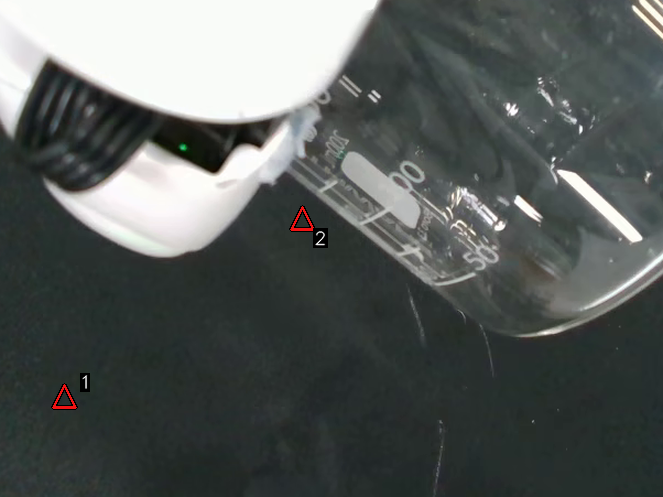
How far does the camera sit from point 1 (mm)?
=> ~240 mm.
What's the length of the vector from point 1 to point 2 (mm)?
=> ~109 mm.
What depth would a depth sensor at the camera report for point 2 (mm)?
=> ~269 mm.
